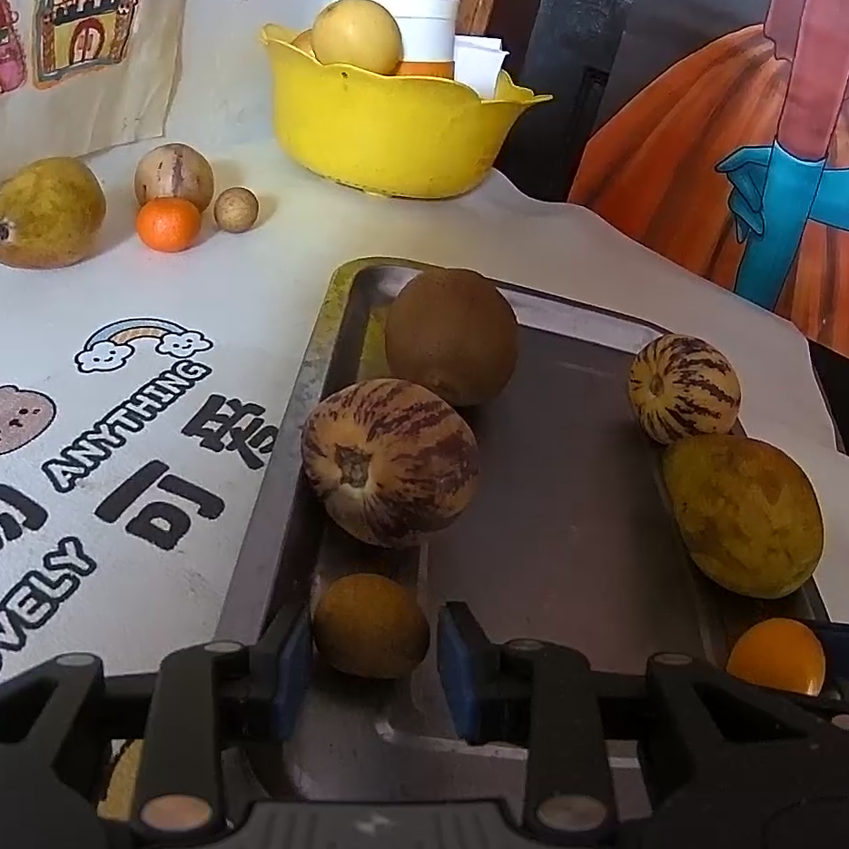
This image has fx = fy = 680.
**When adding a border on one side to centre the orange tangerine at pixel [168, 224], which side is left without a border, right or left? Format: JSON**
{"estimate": "right"}

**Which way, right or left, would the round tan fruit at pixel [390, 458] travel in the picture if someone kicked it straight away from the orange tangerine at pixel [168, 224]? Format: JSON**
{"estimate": "right"}

